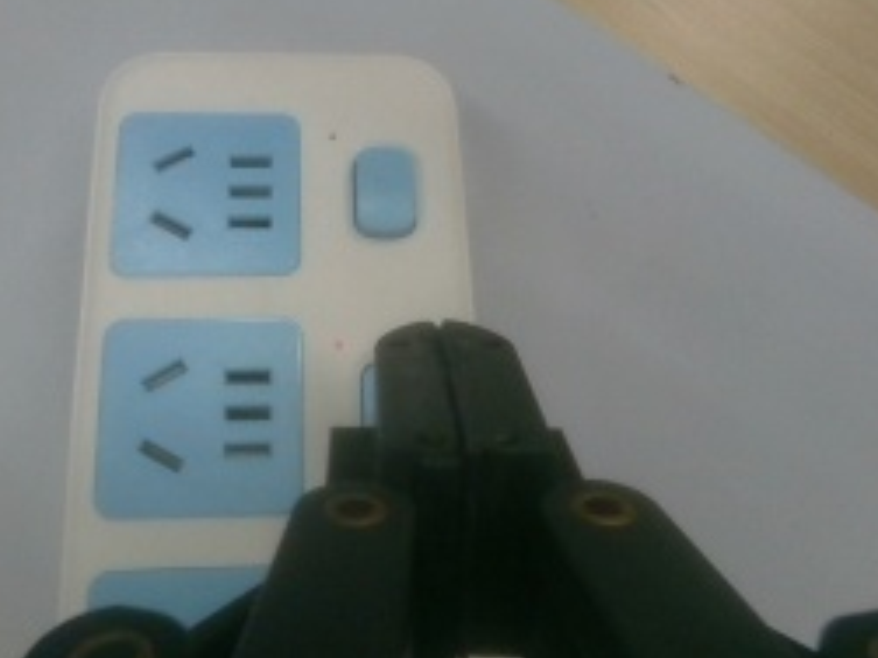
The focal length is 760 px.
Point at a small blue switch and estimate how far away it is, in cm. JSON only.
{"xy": [383, 187], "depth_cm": 14.6}
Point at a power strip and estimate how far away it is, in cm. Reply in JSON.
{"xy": [281, 229], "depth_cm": 14.2}
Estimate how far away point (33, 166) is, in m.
0.175
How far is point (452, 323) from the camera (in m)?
0.111
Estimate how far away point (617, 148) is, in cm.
18.9
